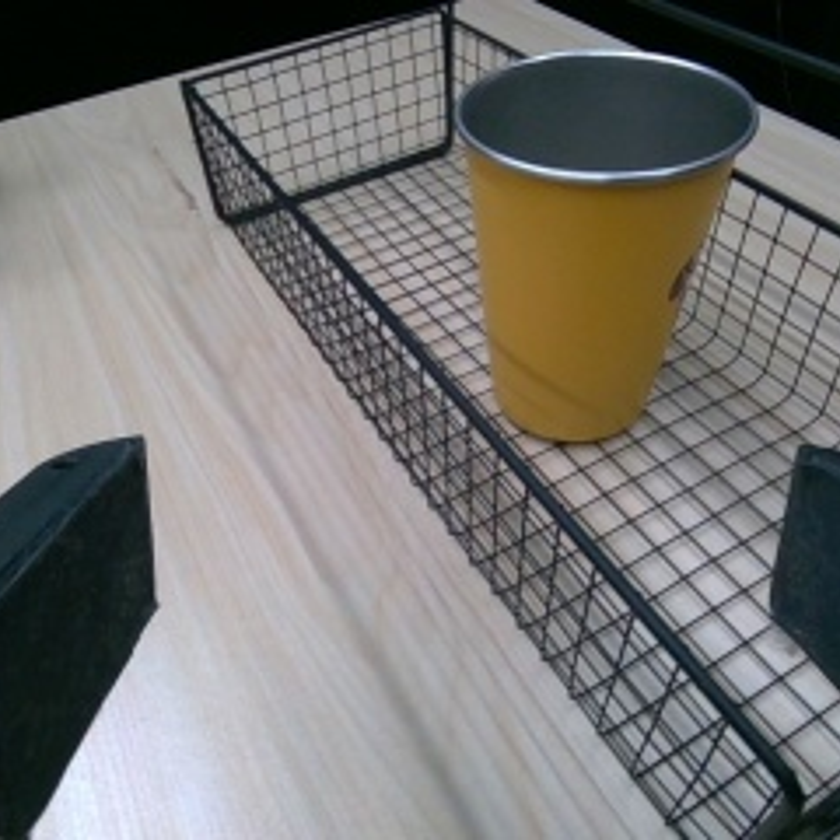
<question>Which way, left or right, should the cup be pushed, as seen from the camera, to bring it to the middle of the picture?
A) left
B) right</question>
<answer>A</answer>
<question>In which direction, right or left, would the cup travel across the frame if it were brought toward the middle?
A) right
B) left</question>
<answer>B</answer>
